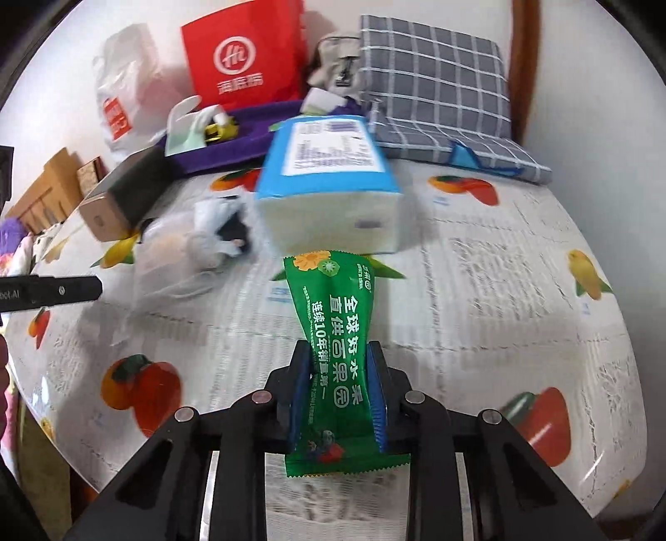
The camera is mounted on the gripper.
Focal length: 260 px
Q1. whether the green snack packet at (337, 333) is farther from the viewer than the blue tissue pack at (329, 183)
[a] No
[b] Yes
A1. [a]

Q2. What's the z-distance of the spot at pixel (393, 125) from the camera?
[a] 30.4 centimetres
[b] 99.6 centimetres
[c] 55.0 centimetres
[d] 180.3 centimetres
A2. [a]

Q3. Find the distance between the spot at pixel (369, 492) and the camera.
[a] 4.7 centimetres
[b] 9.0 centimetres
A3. [b]

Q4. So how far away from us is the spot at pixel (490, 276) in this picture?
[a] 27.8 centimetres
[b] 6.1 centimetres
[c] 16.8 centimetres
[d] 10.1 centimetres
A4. [c]

